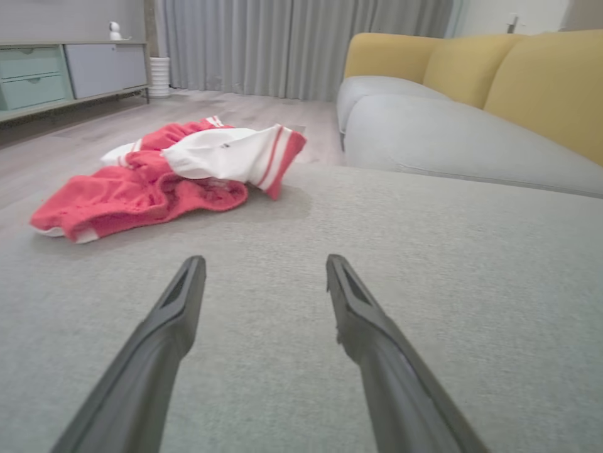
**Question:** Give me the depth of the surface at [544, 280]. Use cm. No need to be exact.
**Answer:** 27 cm, roughly.

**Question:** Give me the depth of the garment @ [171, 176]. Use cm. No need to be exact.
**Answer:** 29 cm, roughly.

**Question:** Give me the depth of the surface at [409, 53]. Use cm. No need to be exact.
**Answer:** 258 cm, roughly.

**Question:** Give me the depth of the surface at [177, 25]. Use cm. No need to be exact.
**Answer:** 340 cm, roughly.

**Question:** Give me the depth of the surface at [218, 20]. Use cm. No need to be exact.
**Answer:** 336 cm, roughly.

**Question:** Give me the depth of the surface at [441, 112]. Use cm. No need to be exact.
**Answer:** 113 cm, roughly.

